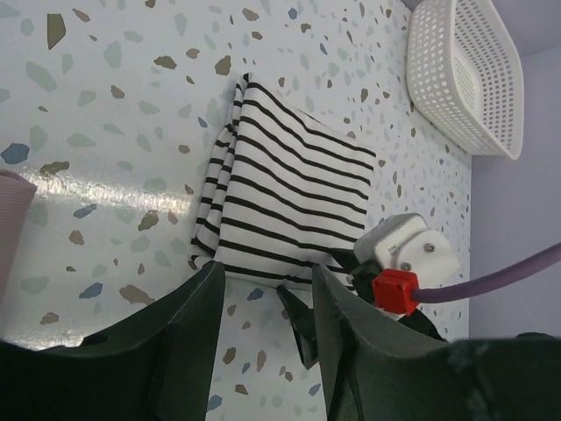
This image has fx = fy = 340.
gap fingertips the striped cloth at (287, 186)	205 mm.
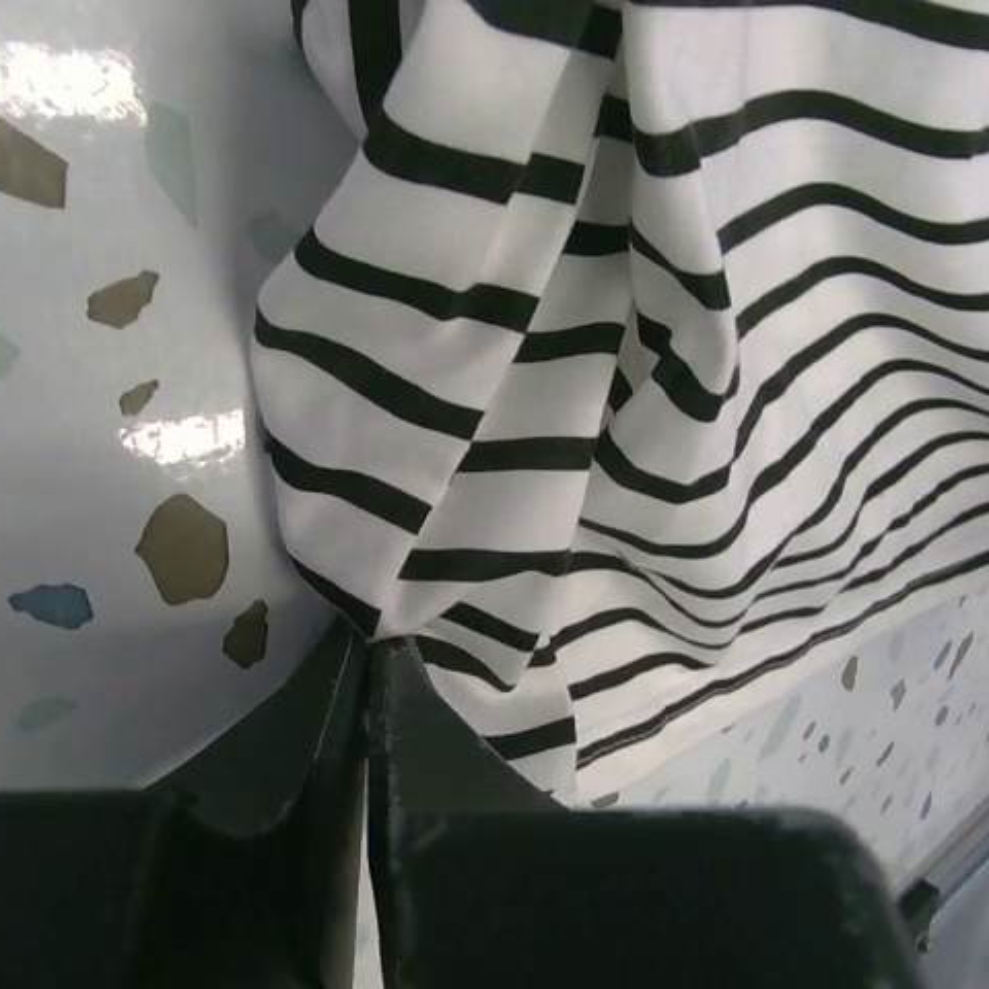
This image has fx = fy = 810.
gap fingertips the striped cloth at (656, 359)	75 mm.
